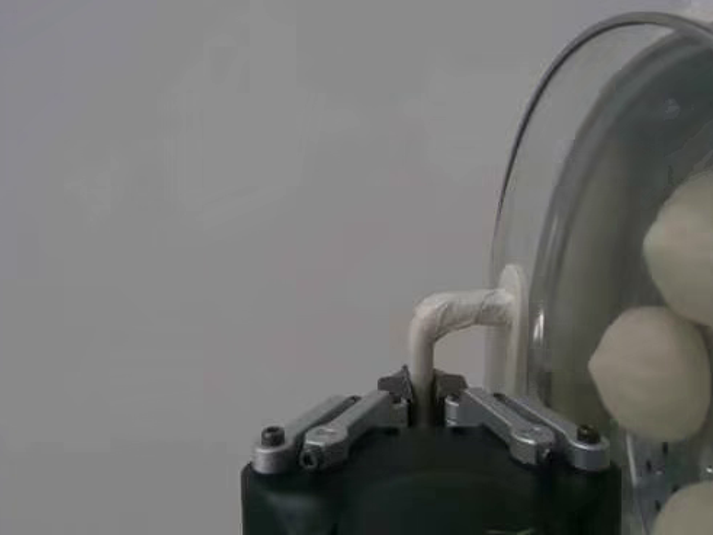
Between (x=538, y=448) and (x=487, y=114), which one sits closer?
(x=538, y=448)

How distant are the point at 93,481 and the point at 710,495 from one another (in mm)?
590

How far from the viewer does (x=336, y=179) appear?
0.506 m

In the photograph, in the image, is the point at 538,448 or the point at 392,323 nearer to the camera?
the point at 538,448

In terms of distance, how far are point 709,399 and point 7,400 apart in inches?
25.60

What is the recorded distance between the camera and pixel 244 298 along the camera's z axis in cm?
52.7

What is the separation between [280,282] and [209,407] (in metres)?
0.163

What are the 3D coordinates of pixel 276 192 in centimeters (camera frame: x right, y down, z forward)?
(-8.3, -7.9, 51.2)

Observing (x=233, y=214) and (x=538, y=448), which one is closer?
(x=538, y=448)

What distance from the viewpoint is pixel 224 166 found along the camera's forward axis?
51.5 cm

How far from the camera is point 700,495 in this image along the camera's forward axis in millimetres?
193

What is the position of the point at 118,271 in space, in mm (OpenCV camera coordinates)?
(-256, 4, 533)

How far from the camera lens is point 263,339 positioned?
1.740 ft

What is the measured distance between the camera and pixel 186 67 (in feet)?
1.669

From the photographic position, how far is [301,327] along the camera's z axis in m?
0.525

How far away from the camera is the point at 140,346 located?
1.768 ft

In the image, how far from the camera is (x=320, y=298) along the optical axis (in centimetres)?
51.9

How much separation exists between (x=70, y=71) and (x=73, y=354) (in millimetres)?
299

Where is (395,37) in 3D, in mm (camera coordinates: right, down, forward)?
(41, -237, 490)

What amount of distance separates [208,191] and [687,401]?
460 mm

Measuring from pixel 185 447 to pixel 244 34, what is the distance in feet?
1.474
